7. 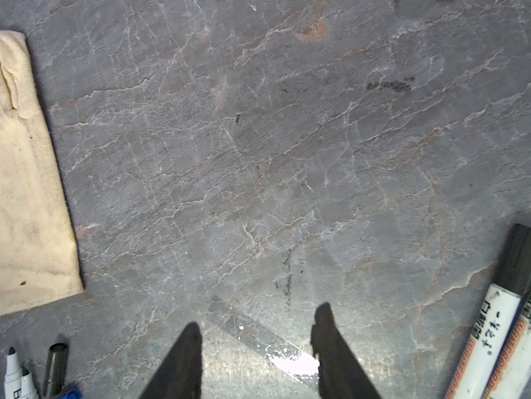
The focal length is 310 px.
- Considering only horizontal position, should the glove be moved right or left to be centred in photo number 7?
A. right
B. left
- A.
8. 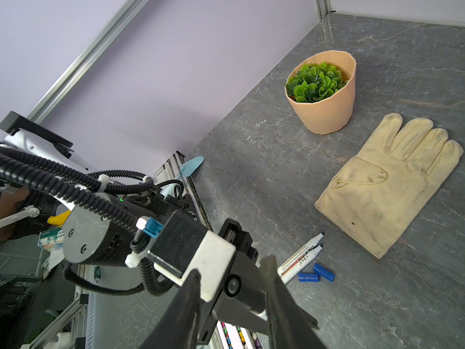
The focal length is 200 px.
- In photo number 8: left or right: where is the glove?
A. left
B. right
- B.
